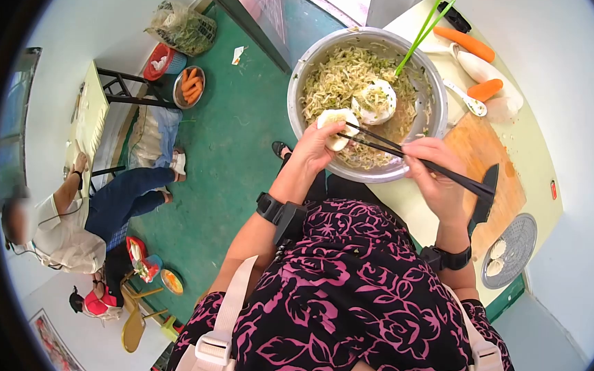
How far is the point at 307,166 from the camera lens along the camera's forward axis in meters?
0.338

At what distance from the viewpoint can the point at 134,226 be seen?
1.606m

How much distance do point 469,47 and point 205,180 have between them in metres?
1.528

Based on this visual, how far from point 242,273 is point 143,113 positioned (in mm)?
1466

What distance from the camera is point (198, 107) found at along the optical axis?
127.9 centimetres

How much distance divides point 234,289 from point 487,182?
62.8cm

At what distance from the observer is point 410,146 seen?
216 millimetres

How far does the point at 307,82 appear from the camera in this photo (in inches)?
16.33

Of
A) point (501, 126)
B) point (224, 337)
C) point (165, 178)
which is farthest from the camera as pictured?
point (165, 178)

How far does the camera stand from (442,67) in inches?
15.27

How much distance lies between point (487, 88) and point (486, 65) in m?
0.067

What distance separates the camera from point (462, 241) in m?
0.228

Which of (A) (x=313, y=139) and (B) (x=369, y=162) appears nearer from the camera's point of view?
(A) (x=313, y=139)

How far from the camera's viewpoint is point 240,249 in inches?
12.88

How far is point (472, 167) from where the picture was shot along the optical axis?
40.4 cm

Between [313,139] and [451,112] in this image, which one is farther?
[451,112]

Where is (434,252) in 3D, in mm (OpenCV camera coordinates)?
(205, 104, 260)

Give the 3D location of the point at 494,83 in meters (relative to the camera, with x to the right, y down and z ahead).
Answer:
(0.432, -0.230, 0.272)

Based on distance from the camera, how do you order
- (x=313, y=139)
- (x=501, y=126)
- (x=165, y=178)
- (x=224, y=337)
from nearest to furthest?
(x=224, y=337)
(x=313, y=139)
(x=501, y=126)
(x=165, y=178)

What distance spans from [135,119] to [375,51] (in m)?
1.750

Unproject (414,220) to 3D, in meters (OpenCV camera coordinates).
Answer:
(0.296, 0.092, 0.474)

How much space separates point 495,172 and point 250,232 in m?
0.626

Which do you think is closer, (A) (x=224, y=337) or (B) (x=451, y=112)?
(A) (x=224, y=337)
